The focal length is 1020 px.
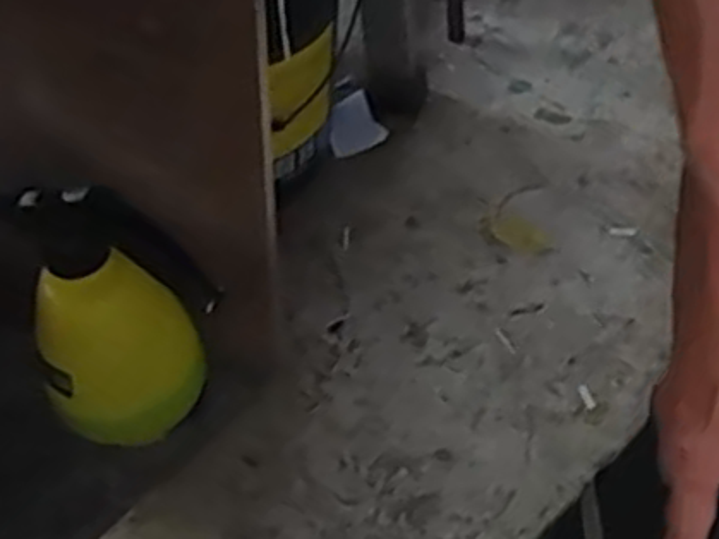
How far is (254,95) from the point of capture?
32.62 inches

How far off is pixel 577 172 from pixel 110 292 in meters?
0.545

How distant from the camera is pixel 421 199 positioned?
3.682 feet

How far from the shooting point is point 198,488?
0.896 metres

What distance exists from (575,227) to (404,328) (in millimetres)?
218

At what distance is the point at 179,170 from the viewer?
2.708 ft

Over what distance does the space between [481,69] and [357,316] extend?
420 mm

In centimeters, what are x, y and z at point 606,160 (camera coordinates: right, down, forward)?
(27.3, -12.0, 112.9)

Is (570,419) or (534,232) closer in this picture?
(570,419)

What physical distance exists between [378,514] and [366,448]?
0.066m

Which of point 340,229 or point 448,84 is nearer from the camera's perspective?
point 340,229

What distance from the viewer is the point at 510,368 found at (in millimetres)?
955

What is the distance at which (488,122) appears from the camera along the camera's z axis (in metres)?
1.198

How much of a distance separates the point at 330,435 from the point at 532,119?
1.584ft

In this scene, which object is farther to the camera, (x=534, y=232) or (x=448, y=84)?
(x=448, y=84)

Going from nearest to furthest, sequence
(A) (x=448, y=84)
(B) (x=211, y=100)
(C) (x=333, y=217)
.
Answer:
(B) (x=211, y=100), (C) (x=333, y=217), (A) (x=448, y=84)

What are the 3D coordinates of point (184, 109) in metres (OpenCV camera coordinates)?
(-0.140, -0.129, 0.823)

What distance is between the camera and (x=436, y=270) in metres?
1.047

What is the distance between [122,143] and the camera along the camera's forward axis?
0.826 m

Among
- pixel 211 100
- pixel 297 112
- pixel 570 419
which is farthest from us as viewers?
pixel 297 112

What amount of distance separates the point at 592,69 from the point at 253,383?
0.595 m

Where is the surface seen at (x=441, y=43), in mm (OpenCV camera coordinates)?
(105, -288, 1308)

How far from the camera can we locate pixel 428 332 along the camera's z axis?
0.996m
